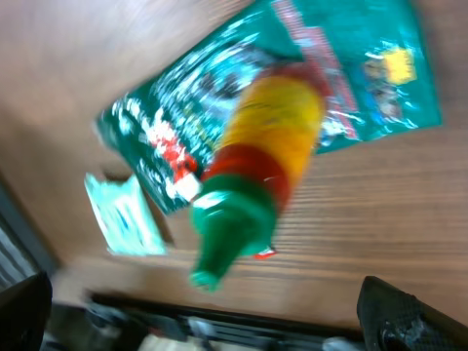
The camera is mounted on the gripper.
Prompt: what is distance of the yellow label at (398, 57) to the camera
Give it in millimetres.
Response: 202

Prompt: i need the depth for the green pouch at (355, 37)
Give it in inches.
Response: 8.0

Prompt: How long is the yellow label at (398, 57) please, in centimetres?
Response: 2.3

